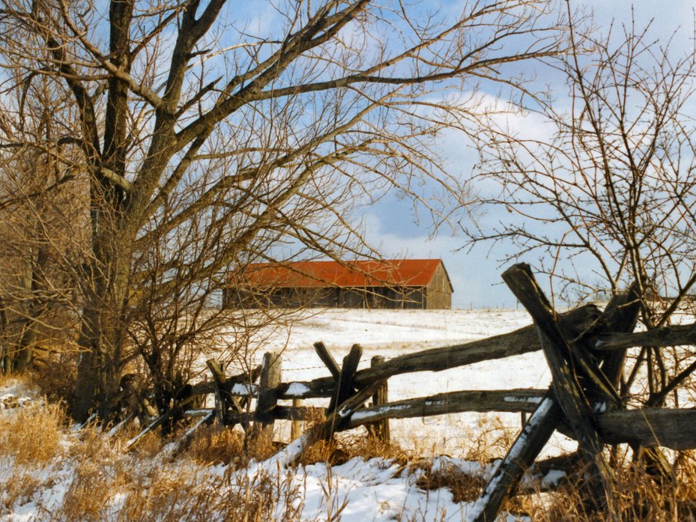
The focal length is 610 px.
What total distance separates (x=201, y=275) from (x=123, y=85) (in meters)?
4.50

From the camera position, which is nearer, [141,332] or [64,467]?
[64,467]

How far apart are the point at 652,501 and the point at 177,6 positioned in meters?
8.27

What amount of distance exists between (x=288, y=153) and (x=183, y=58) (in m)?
3.86

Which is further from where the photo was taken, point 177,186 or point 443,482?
point 177,186

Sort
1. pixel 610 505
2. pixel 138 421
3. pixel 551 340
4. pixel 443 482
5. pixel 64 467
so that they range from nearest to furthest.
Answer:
1. pixel 610 505
2. pixel 551 340
3. pixel 443 482
4. pixel 64 467
5. pixel 138 421

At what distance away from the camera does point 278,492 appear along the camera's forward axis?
2.81m

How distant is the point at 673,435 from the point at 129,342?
683cm

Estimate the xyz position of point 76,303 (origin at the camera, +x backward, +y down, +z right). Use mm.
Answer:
(-8653, 601, -3827)

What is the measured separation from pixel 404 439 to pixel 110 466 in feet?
10.2

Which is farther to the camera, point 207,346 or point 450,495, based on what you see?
point 207,346

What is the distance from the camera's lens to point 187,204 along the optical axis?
7.97m

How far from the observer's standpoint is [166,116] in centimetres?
952

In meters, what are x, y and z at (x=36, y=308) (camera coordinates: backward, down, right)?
(-10.22, 0.78, -5.17)

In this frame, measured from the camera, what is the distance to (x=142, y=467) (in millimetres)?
4922

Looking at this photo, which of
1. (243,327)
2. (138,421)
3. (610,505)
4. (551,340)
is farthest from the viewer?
(138,421)

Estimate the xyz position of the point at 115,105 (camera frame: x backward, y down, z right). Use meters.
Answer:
(-9.59, -2.42, -3.63)

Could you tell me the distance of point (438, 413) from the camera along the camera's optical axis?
4.81 meters

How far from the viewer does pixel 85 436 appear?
7537 mm

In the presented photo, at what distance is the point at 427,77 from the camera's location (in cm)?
944

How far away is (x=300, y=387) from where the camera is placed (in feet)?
20.8

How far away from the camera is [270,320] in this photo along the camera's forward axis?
24.1ft

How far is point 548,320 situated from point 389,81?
6.55 metres
